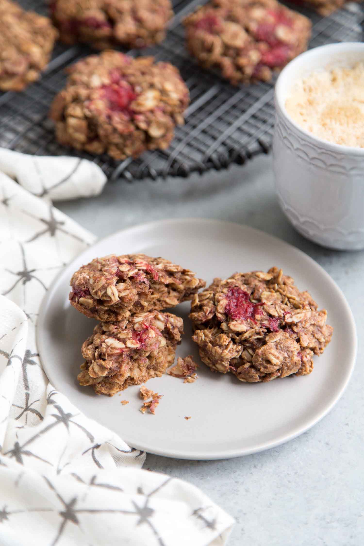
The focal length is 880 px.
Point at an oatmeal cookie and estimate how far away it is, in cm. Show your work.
Location: (259, 326)
Edge pixels: (190, 315), (330, 337)
Size in the image = √((330 - 190)² + (337 - 315)²) = 142 px
Real size ≈ 8.7 cm
Distance from the camera = focal length × real size / size in the image = 880 × 8.7 / 142 = 53.9 cm
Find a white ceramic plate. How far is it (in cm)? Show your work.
Location: (211, 393)
Edge pixels: (37, 330), (353, 365)
Size in the image = √((353 - 37)² + (365 - 330)²) = 318 px
Real size ≈ 19.7 cm
Distance from the camera = focal length × real size / size in the image = 880 × 19.7 / 318 = 54.5 cm
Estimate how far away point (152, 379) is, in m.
0.544
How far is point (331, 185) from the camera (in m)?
0.561
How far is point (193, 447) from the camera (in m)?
0.511
